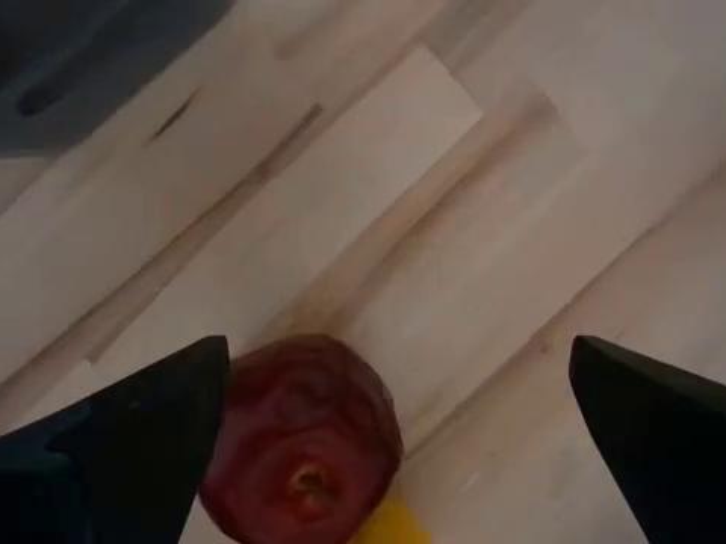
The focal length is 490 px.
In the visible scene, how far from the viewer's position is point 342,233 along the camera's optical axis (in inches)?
8.68

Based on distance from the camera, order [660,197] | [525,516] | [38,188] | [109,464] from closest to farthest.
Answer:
[109,464] → [38,188] → [660,197] → [525,516]

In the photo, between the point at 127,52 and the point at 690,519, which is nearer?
the point at 690,519

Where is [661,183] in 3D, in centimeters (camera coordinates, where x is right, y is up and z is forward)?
(14.1, 4.2, 23.0)

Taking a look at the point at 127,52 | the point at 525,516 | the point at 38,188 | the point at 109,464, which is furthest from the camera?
the point at 525,516

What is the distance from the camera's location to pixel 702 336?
0.799 feet

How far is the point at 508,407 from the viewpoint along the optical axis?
24.0cm

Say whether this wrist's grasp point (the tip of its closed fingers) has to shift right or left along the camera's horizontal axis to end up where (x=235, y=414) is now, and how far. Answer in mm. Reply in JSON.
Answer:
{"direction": "left", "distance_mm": 50}

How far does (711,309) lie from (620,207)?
2.85 inches

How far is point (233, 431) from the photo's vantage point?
0.15m

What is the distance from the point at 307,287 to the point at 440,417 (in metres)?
0.09

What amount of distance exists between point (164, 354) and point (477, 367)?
0.15 m

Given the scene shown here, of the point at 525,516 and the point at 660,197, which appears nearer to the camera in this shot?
the point at 660,197

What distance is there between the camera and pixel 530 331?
235 millimetres

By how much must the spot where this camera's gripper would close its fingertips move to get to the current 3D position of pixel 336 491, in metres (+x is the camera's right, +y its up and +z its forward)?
(-0.018, -0.049, 0.044)

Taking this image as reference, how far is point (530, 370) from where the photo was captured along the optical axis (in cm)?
23.8

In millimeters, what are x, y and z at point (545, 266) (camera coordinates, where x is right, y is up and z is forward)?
(86, 2, 231)

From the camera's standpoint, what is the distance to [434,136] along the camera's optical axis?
218 millimetres

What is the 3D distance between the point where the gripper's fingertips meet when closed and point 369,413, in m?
0.06

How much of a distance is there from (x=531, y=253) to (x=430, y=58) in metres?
0.10

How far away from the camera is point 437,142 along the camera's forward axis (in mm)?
218

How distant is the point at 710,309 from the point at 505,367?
0.11 m

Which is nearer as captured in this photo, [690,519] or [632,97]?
[690,519]

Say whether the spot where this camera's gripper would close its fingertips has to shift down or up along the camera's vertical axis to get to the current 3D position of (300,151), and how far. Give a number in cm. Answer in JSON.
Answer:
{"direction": "up", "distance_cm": 7.2}

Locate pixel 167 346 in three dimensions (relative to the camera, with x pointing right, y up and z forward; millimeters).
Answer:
(-89, -34, 221)

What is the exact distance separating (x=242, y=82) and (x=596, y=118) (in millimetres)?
158

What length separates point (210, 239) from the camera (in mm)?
216
